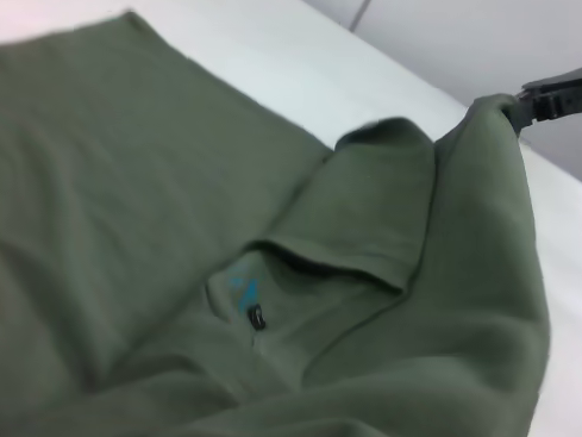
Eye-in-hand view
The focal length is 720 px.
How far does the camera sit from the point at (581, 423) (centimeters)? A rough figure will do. 46 centimeters.
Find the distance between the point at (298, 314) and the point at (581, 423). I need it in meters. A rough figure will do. 0.20 meters.
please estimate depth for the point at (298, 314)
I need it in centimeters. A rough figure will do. 38 centimeters.
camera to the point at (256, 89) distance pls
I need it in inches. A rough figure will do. 26 inches.
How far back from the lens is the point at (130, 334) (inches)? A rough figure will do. 14 inches.
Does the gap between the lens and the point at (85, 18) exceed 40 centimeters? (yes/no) Yes.
